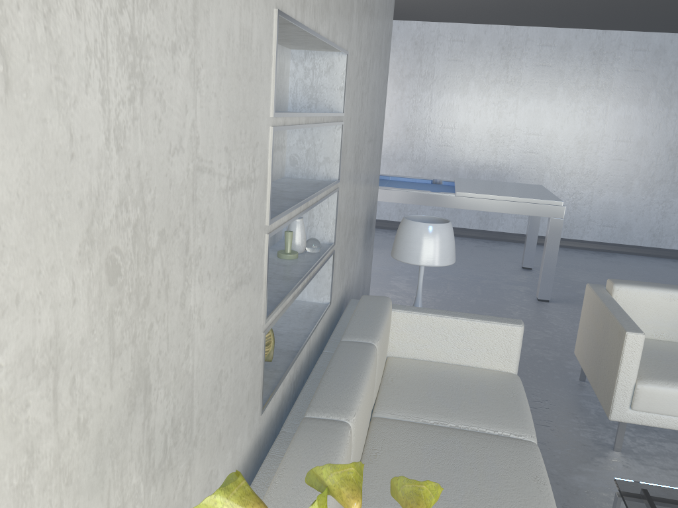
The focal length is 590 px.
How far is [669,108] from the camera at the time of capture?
658 cm

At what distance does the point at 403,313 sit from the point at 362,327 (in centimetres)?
46

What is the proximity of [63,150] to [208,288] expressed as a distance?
0.48m

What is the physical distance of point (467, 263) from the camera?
6.03 metres

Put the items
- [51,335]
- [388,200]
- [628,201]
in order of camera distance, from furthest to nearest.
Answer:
1. [628,201]
2. [388,200]
3. [51,335]

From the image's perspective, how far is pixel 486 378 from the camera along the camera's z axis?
254cm

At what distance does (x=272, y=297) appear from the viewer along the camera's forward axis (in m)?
1.66

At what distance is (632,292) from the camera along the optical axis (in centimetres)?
313

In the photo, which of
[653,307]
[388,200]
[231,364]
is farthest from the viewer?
[388,200]

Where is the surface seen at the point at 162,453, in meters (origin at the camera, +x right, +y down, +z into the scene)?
(-0.29, 0.32, 0.95)

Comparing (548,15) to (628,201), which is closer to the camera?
(548,15)

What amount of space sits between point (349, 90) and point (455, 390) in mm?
1283

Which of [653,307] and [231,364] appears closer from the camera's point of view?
[231,364]

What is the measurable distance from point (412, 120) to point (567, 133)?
1796 millimetres

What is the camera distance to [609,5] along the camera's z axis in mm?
5179

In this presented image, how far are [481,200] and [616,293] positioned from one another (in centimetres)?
184

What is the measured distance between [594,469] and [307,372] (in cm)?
144

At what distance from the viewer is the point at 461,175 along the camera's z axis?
7.16 m

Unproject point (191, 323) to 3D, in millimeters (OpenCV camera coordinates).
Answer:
(-254, 119, 1007)

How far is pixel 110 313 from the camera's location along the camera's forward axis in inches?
29.4

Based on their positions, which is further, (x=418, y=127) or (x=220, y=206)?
(x=418, y=127)

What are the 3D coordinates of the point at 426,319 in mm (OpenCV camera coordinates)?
(399, 299, 2669)

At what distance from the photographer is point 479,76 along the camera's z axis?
687cm
